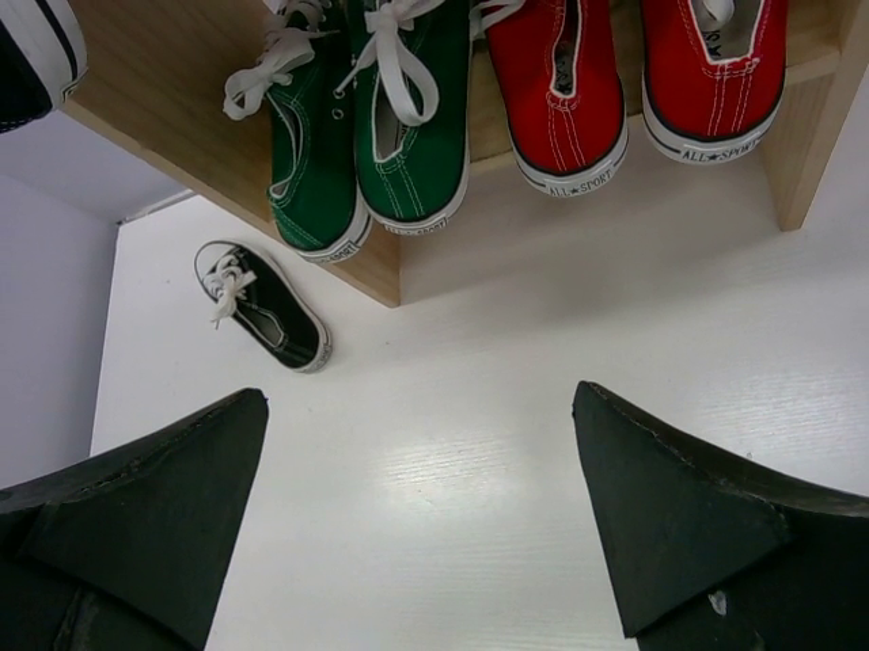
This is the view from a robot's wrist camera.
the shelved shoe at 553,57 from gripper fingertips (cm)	21.6
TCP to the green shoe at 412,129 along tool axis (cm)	18.1
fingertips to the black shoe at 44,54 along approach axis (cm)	12.9
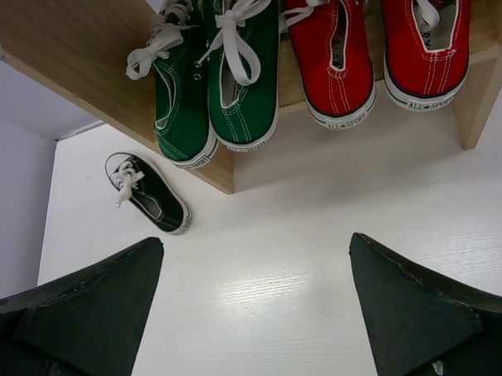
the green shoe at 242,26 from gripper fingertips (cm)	22.5
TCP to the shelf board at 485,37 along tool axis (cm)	20.5
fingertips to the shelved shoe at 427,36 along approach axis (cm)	17.0
